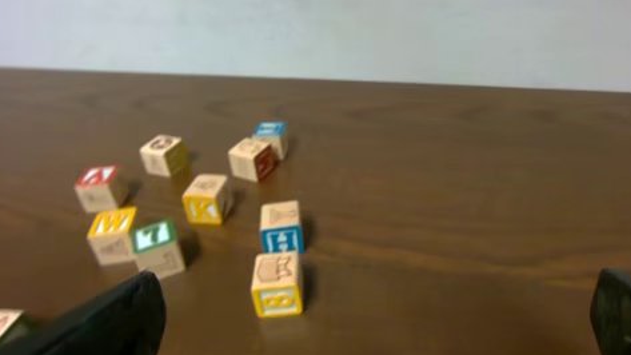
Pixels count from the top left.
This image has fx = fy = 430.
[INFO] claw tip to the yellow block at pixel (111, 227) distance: 30 cm.
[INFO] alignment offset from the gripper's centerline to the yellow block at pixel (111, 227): Left by 20 cm and down by 12 cm.
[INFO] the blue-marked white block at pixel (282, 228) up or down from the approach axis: Down.
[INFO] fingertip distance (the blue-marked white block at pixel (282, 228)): 24 cm.
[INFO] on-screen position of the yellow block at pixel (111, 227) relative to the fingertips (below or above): Above.
